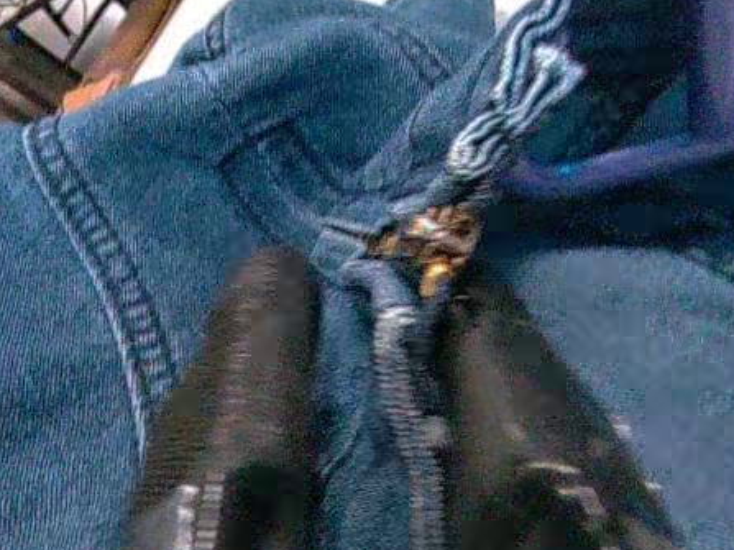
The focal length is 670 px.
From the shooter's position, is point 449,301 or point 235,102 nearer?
point 449,301

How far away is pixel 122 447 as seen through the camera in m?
0.105

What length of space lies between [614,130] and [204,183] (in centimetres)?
7.5

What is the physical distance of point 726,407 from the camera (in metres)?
0.096

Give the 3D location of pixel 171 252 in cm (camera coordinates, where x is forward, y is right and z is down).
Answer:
(12.5, -3.7, -0.4)

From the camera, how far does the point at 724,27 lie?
77 millimetres

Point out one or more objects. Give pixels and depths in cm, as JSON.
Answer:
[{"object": "zipper", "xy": [419, 240], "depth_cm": 8.6}]

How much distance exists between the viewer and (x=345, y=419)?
0.086m

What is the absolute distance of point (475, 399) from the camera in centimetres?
6.8

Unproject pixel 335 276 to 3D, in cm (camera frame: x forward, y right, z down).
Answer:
(10.6, -0.5, 0.0)

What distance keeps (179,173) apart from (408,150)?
0.163 ft

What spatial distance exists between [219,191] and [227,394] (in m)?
0.074

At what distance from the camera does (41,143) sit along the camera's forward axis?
0.126 meters

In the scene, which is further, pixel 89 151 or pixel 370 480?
pixel 89 151

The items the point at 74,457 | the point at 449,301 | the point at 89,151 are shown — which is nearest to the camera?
the point at 449,301

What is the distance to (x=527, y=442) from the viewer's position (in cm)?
6.3

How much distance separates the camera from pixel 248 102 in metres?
0.127
